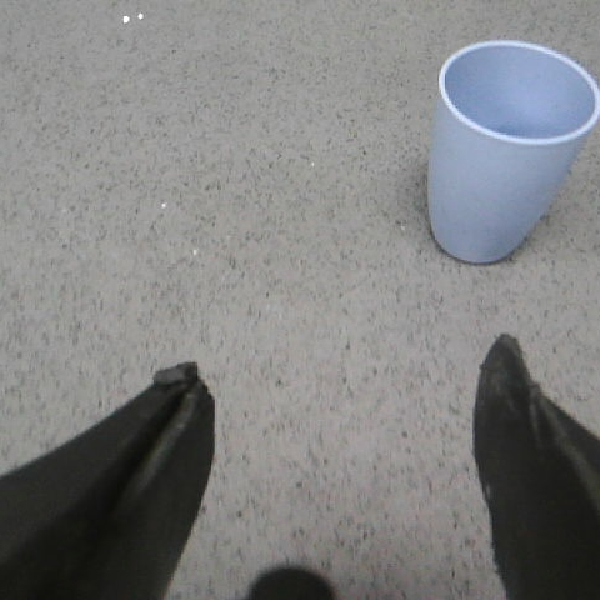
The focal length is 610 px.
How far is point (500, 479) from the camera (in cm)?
10.3
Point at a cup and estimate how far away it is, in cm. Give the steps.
Location: (520, 106)
Endpoints: (436, 240), (546, 47)
Apparent span = √((546 − 436)² + (240 − 47)²) = 222 px
Actual span ≈ 11.8 cm
Depth = focal length × actual span / apparent span = 610 × 11.8 / 222 = 32.4 cm
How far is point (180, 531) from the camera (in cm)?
9.7
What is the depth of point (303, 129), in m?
0.430
